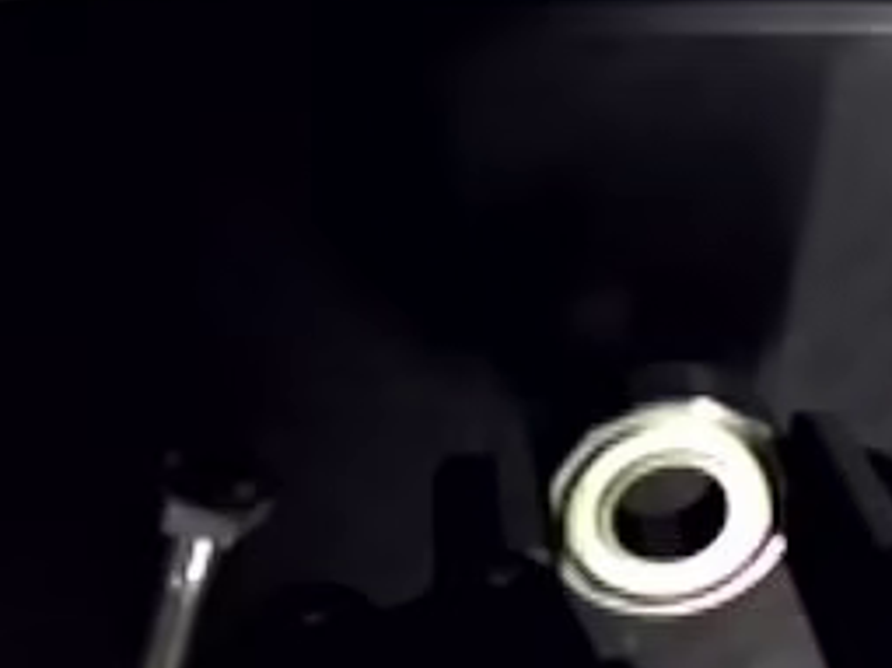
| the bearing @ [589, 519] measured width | 2.9 cm |
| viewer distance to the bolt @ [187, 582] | 19.8 cm |
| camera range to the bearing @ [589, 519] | 17.6 cm |
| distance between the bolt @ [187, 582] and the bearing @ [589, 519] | 6.3 cm |
